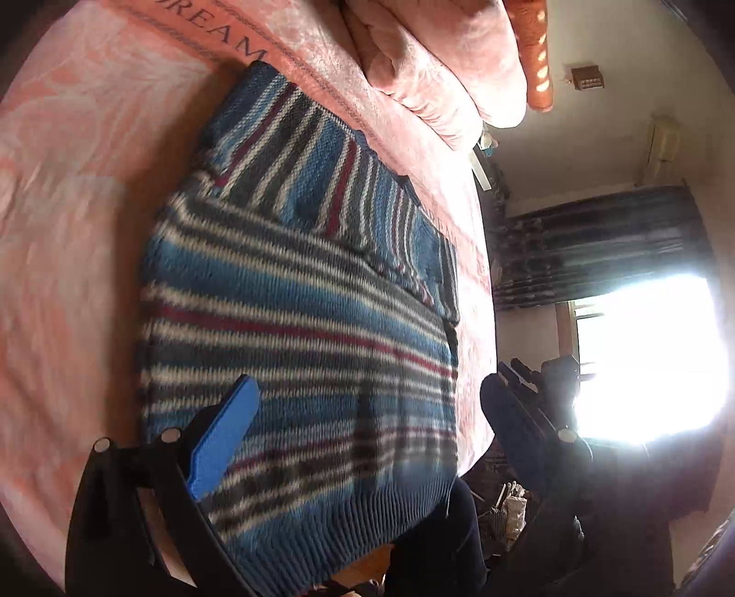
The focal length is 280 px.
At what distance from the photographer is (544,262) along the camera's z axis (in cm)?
235.2

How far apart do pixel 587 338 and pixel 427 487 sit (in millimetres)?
2660

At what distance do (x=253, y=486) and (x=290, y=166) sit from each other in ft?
0.922

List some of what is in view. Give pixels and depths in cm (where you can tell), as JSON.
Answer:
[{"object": "pink bed cover", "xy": [83, 221]}, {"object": "bright window", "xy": [643, 358]}, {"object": "small knitted sweater", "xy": [294, 294], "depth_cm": 24.1}]

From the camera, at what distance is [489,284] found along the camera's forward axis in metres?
0.974

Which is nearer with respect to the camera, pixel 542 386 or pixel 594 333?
pixel 542 386

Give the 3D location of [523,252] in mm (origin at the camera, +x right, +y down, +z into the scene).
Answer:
(1551, -500, 2500)

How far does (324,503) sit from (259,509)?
0.243 feet

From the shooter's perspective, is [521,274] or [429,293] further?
[521,274]

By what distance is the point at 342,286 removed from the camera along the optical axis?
0.970 feet

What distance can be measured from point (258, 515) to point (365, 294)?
0.843ft

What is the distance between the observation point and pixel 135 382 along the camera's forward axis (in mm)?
123

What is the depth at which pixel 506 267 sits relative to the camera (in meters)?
2.576

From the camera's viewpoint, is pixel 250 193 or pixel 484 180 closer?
pixel 250 193

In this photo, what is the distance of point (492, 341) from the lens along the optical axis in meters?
0.919

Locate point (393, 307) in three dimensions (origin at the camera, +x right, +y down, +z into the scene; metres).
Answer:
(0.034, 0.006, 0.380)

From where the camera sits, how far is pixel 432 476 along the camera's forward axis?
39.1 centimetres

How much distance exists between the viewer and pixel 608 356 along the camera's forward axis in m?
1.937
